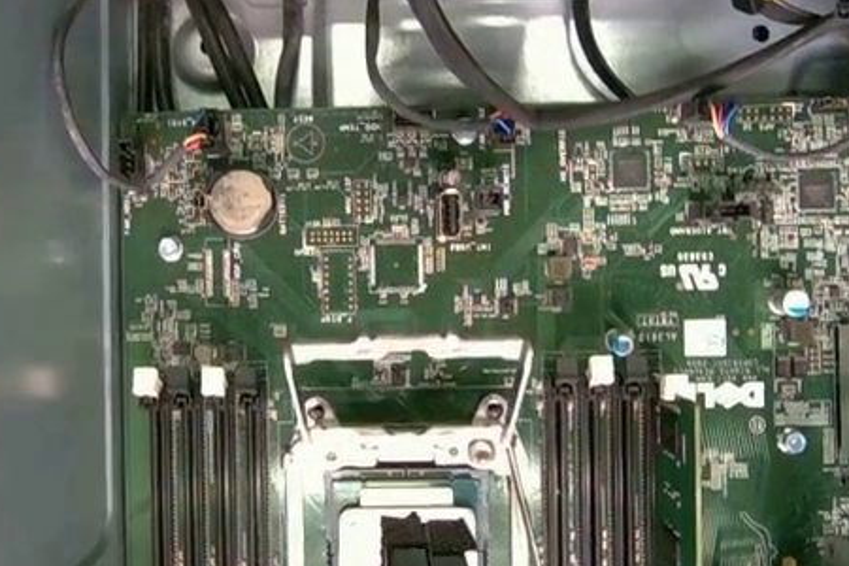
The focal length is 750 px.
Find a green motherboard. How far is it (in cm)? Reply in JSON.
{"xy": [640, 287], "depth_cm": 23.4}
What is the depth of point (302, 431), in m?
0.231
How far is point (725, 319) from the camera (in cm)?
23.3
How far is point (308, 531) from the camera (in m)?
0.236
